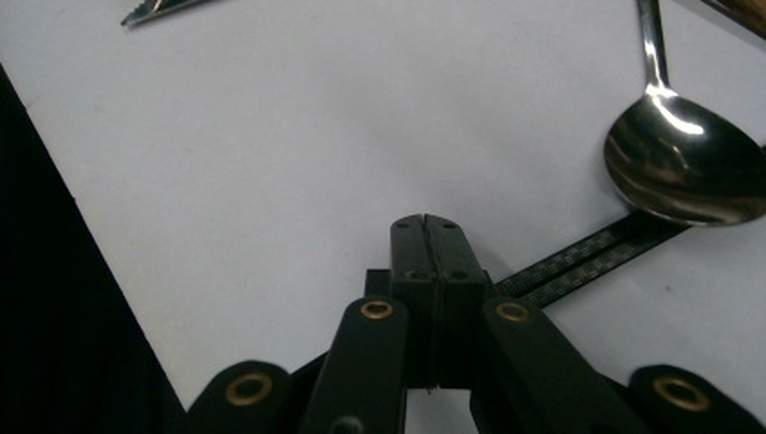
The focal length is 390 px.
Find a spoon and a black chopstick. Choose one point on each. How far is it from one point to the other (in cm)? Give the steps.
Spoon: at (681, 167), depth: about 9.8 cm
Black chopstick: at (588, 259), depth: about 10.4 cm
Difference across the image: about 3.2 cm
Depth difference = 10.4 - 9.8 = 0.6 cm
Distance = sqrt(difference across the image^2 + depth difference^2) = sqrt(3.2^2 + 0.6^2) = 3.3 cm
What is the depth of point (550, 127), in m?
0.12
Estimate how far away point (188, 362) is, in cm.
11.2
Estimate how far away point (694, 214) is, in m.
0.09
